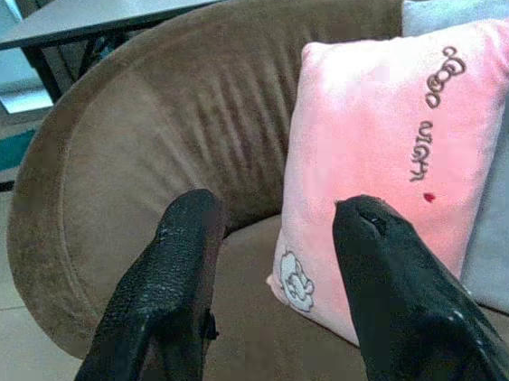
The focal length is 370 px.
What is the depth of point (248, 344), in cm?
53.5
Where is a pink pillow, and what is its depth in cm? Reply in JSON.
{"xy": [396, 121], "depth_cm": 39.4}
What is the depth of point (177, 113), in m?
0.620
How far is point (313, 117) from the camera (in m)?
0.467
